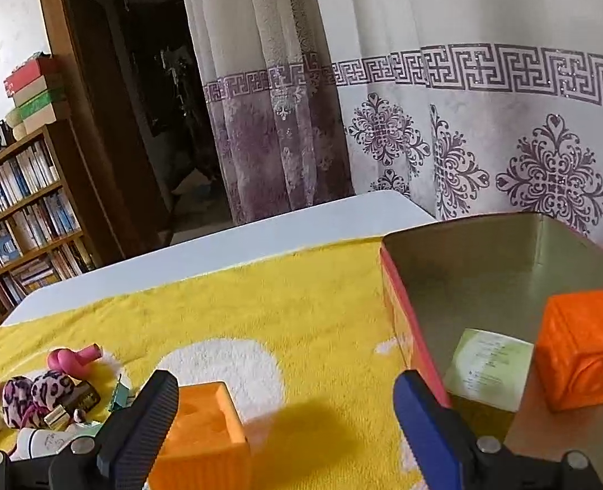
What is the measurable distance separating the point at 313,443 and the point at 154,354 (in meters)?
0.187

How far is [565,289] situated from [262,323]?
28.1cm

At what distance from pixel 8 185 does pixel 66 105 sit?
467 millimetres

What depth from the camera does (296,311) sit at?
313mm

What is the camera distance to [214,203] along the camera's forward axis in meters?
3.030

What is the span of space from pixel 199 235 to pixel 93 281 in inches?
76.96

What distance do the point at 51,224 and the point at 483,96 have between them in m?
1.684

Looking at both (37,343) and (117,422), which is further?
(37,343)

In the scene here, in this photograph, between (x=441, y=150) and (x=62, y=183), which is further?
(x=62, y=183)

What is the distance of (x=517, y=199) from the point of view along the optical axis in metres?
0.314

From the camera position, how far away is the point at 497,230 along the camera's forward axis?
28.2 centimetres

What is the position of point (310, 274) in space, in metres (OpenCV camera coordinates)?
(0.009, 0.031, 0.369)

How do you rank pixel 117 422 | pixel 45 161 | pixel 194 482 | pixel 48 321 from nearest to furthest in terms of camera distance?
1. pixel 117 422
2. pixel 194 482
3. pixel 48 321
4. pixel 45 161

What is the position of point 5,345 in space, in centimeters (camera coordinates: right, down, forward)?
(-46.6, 14.3, 37.4)

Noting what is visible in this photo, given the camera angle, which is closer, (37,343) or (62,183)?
(37,343)

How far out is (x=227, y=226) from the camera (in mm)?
2452

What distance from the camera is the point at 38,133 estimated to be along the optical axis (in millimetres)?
1081

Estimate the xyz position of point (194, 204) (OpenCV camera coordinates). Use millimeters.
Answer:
(-954, -379, 2995)

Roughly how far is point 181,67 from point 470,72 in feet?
12.315

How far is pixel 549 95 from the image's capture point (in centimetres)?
25.0

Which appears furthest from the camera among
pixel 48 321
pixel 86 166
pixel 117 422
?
pixel 86 166

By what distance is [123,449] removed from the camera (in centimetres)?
6.4

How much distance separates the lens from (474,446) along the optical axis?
6.7cm
